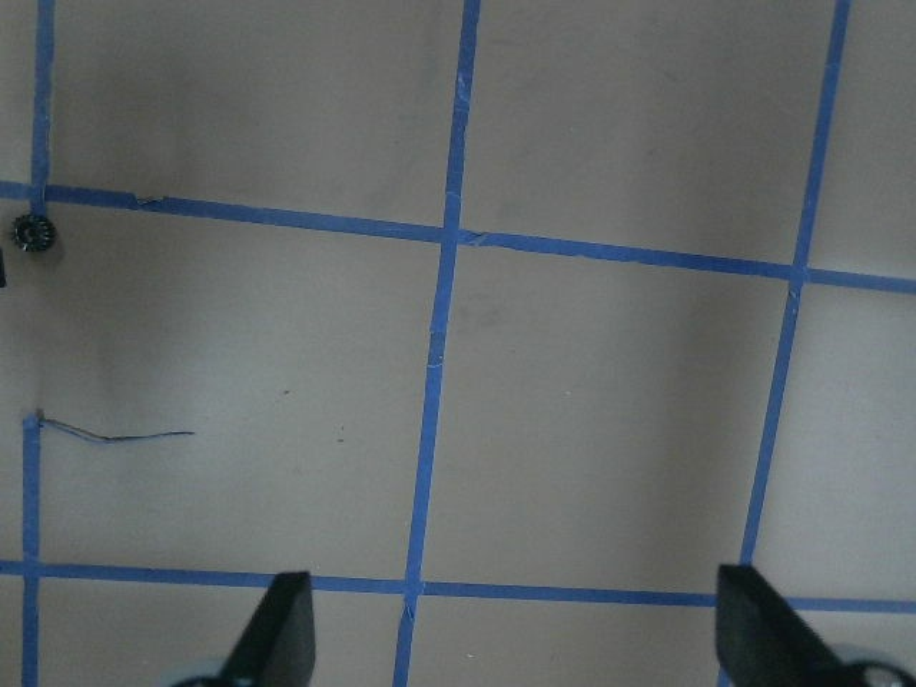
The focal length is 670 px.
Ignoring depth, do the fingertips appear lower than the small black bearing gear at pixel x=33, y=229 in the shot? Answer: Yes.
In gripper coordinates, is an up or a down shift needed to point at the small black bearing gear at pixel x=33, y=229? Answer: In the end effector's frame, the vertical direction toward the small black bearing gear at pixel x=33, y=229 is up.
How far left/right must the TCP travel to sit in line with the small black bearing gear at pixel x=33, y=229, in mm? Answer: Should be 267 millimetres left.
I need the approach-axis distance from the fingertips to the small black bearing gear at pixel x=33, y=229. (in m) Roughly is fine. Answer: The small black bearing gear at pixel x=33, y=229: 0.25 metres.
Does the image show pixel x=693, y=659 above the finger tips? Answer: No.
